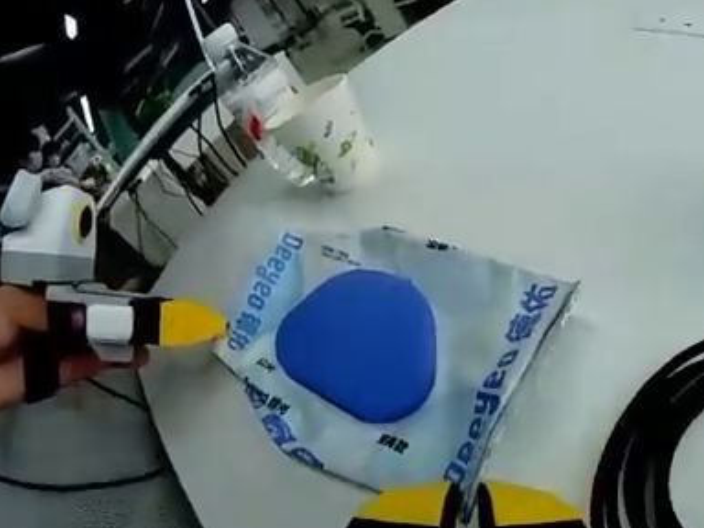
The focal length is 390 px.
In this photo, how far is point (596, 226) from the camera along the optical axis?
0.538ft

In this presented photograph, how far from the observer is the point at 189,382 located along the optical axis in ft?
0.957

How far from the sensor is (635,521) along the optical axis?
0.075m

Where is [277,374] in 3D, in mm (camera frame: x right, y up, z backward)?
(-45, -62, -216)

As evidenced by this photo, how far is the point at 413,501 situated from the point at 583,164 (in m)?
0.205

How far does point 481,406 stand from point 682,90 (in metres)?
0.269

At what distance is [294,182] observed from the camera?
1.258 ft

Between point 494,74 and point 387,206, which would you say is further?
point 494,74

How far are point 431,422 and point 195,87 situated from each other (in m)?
0.514

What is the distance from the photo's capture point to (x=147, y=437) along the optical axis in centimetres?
29.9

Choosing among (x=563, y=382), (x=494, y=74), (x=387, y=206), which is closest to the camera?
(x=563, y=382)

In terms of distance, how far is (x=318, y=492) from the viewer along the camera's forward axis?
0.535ft

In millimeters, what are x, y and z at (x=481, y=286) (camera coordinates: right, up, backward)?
(58, -10, -167)

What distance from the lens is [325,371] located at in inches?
7.53

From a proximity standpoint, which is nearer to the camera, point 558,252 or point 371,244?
point 558,252

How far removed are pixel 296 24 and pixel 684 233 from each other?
17.519 feet

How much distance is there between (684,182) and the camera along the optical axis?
0.479 feet

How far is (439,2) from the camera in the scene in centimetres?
262.1

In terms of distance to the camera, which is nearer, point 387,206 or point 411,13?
point 387,206

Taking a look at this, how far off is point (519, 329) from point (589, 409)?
43 mm

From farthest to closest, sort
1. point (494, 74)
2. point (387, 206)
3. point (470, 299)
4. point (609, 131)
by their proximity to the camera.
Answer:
point (494, 74) > point (387, 206) > point (609, 131) > point (470, 299)

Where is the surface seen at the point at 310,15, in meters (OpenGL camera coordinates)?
(-0.734, 3.116, -4.197)

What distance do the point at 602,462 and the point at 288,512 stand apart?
0.148m
